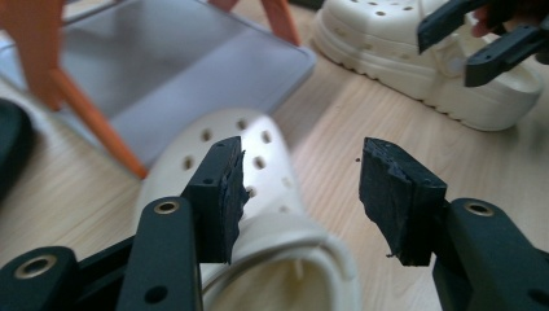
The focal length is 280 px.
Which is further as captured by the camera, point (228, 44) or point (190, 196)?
point (228, 44)

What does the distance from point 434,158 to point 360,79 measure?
0.407 ft

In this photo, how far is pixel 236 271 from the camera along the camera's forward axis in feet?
0.290

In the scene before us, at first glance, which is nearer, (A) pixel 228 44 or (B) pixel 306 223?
(B) pixel 306 223

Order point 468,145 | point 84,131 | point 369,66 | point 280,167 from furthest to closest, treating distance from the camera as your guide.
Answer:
point 369,66
point 468,145
point 84,131
point 280,167

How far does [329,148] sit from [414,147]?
92 millimetres

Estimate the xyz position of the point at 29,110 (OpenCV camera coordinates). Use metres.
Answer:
(-0.218, -0.039, 0.249)

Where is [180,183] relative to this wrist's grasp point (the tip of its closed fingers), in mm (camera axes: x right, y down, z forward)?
(-62, 9, 42)

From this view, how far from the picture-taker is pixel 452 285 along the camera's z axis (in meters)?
0.065

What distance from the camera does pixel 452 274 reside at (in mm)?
67

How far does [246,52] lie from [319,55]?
9.5 cm

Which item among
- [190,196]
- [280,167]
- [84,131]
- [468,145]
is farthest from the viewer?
[468,145]

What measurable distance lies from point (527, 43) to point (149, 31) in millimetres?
346

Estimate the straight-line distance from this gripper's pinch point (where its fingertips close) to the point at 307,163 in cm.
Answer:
14.3

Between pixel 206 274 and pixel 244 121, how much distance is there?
113 mm

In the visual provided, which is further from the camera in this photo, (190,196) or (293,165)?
(293,165)

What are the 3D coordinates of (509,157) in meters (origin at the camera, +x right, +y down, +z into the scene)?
(0.250, 0.003, 0.294)

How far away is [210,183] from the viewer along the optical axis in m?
0.075

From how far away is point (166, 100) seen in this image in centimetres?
26.6

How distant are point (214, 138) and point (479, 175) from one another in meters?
0.261

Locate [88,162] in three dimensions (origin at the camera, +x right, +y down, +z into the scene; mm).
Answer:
(-150, 6, 227)

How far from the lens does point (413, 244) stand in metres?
0.076

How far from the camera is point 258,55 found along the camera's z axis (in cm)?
32.3

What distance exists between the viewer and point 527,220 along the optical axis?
0.250 meters

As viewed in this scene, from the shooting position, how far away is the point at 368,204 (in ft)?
0.326

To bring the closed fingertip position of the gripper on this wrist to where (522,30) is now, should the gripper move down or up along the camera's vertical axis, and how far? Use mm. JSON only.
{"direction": "up", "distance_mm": 81}

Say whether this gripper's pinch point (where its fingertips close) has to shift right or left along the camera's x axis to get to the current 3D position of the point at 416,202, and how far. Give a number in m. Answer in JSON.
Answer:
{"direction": "right", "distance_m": 0.026}
